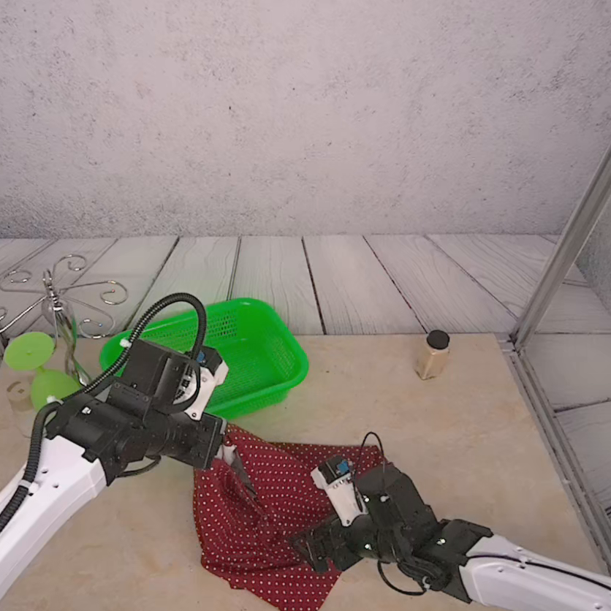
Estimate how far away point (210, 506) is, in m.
0.790
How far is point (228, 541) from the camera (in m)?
0.878
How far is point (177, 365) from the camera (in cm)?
59.8
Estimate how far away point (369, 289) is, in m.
1.180
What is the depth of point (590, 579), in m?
0.508
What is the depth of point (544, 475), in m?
1.015
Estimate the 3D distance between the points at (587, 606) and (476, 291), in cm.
82.8
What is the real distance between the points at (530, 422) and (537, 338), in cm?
24.4
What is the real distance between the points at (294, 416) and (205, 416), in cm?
45.5
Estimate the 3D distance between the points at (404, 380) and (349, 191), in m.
0.411
